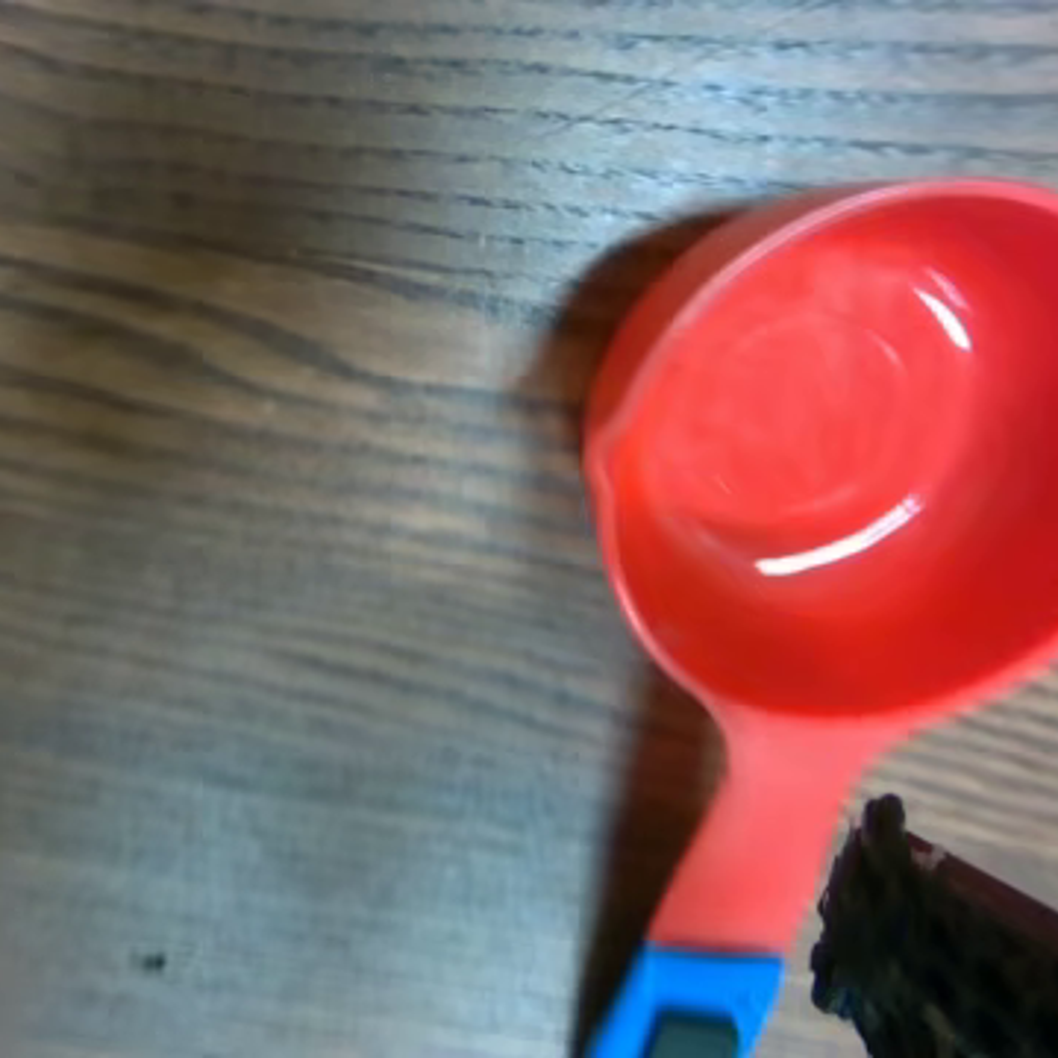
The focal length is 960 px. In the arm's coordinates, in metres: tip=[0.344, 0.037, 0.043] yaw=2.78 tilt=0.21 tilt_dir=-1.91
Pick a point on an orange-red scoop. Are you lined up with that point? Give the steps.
Orange-red scoop: pixel (891, 442)
Where the gripper would land: (389, 672)
Error right in the image ≈ 0.068 m
Error up in the image ≈ 0.037 m
Image right, in the arm's axes = (cos(yaw), sin(yaw)) = (cos(2.78), sin(2.78)) = (-0.935, 0.354)
Image up, in the arm's axes = (-sin(yaw), cos(yaw)) = (-0.354, -0.935)
Move = error right · image right + error up · image up = 0.068 · (-0.935, 0.354) + 0.037 · (-0.354, -0.935) = (-0.077, -0.011) m
New position = tip + move = (0.344, 0.037) + (-0.077, -0.011) = (0.267, 0.026) m
Length of the move = √((-0.077)² + (-0.011)²) = 0.078 m
Lined up (within 0.02 m)? 0.078 ≥ 0.02, so no
